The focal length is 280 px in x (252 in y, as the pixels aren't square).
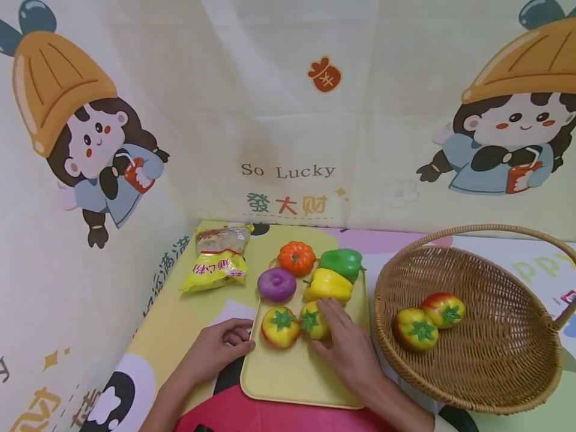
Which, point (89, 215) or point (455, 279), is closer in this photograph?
point (89, 215)

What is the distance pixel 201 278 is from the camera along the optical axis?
577 mm

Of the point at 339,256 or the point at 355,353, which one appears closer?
the point at 355,353

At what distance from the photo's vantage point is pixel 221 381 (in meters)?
0.474

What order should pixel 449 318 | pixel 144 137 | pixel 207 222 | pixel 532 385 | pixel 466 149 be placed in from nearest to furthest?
pixel 532 385 → pixel 449 318 → pixel 466 149 → pixel 144 137 → pixel 207 222

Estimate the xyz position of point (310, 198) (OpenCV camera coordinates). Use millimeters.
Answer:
(56, -48, 672)

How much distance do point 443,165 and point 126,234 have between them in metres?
0.672

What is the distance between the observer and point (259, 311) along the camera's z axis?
0.554m

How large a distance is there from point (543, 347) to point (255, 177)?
2.001ft

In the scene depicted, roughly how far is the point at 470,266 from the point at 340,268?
24.6 centimetres

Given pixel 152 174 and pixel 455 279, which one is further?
pixel 152 174

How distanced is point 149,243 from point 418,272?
61.0 cm

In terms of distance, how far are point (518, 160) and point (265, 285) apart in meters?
0.563

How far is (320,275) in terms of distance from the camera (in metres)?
0.550

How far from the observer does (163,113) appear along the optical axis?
0.564 m

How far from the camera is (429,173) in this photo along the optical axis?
0.582m

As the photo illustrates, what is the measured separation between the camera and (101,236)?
49.9 cm

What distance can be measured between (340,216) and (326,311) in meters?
0.311

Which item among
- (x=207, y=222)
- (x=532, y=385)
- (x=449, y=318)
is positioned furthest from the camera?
(x=207, y=222)

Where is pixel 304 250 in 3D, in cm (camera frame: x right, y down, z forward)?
(3.8, 8.3, 60.2)

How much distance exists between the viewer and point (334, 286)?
0.534 m

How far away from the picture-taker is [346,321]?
43.1cm

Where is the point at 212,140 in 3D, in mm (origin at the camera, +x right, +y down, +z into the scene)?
(-157, -176, 594)
